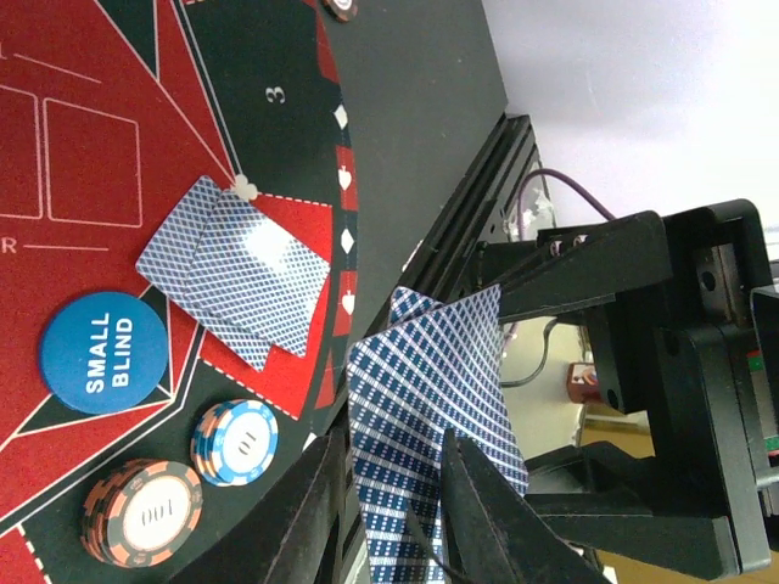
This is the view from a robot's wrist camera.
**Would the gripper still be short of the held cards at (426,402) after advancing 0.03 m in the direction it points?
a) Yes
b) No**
b

